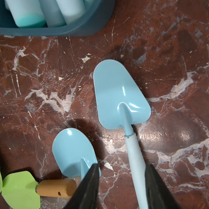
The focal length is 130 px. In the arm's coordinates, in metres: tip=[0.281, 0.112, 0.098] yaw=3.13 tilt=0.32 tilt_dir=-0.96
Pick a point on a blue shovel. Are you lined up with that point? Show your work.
Blue shovel: at (120, 91)
Where the gripper would land: (134, 121)
Error right in the picture ≈ -0.019 m
Error up in the picture ≈ 0.040 m
Picture right, in the arm's axes = (cos(yaw), sin(yaw)) = (cos(3.13), sin(3.13)) = (-1.000, 0.012)
Picture up, in the arm's axes = (-sin(yaw), cos(yaw)) = (-0.012, -1.000)
Move = error right × picture right + error up × picture up = -0.019 × (-1.000, 0.012) + 0.040 × (-0.012, -1.000) = (0.019, -0.040) m
Goal = tip + move = (0.281, 0.112) + (0.019, -0.040) = (0.300, 0.072) m
Distance to move = √(0.019² + (-0.040)²) = 0.044 m
Lined up (within 0.02 m)? 0.044 ≥ 0.02, so no
